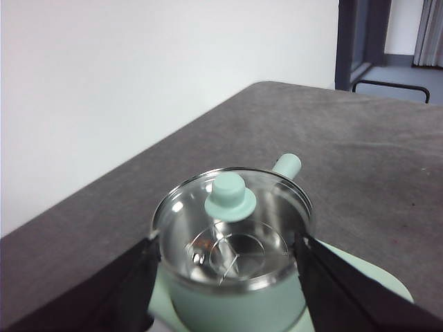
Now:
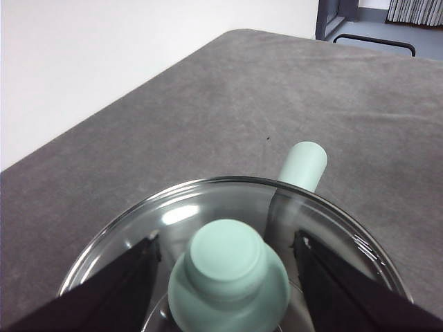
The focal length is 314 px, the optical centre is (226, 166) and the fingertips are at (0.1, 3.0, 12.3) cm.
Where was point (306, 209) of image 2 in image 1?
[279, 184]
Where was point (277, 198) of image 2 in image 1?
[264, 179]
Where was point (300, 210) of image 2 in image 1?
[275, 185]
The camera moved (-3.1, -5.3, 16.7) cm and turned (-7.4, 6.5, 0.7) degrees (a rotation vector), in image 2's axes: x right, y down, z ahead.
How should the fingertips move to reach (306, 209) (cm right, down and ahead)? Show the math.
Match in image 1: (279, 184)
Lens distortion: small
Corrected for the turn = (279, 184) rotated by (7.4, -6.5, -0.7) degrees = (243, 143)
Disparity in y = 143 - 209 = -66 px
Pixels from centre = 143 - 166 = -23 px
Depth = (focal length * move down - pixels from centre * move ahead) / disparity = (314 * (-5.3) - (-23) * 16.7) / (-66) = (-1664.2 - (-384.1)) / (-66) = -1280.1 / (-66) = 19.4 cm
Right of the camera = (x - centre x) * depth / focal length = (306 - 226) * 19.4 / 314 = 4.9 cm
Down from the camera = (y - centre y) * depth / focal length = (209 - 166) * 19.4 / 314 = 2.7 cm
Offset = (right, down, depth) - fingertips = (4.9, 2.7, 19.4) - (0.1, 3.0, 12.3) = (4.8, -0.3, 7.1) cm
Between the fingers? no
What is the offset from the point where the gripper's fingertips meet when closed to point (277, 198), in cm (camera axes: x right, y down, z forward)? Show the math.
Match in image 1: (264, 179)
Lens distortion: small
Corrected for the turn = (264, 179) rotated by (7.4, -6.5, -0.7) degrees = (228, 138)
Disparity in y = 138 - 198 = -60 px
Pixels from centre = 138 - 166 = -28 px
Depth = (focal length * move down - pixels from centre * move ahead) / disparity = (314 * (-5.3) - (-28) * 16.7) / (-60) = (-1664.2 - (-467.6)) / (-60) = -1196.6 / (-60) = 19.9 cm
Right of the camera = (x - centre x) * depth / focal length = (277 - 226) * 19.9 / 314 = 3.2 cm
Down from the camera = (y - centre y) * depth / focal length = (198 - 166) * 19.9 / 314 = 2.0 cm
Offset = (right, down, depth) - fingertips = (3.2, 2.0, 19.9) - (0.1, 3.0, 12.3) = (3.1, -1.0, 7.6) cm
Between the fingers? no
